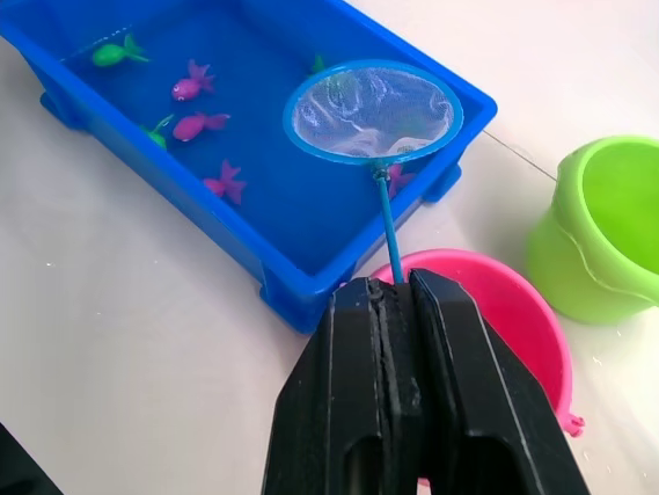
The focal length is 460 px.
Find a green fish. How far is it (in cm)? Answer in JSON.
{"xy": [111, 53], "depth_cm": 34.7}
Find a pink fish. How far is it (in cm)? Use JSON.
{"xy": [189, 128], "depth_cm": 34.1}
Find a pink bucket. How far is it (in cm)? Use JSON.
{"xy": [511, 305], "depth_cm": 27.6}
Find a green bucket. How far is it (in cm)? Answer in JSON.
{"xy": [637, 233], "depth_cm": 33.6}
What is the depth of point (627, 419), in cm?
31.2
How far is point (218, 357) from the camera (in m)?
0.29
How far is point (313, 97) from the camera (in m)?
0.21
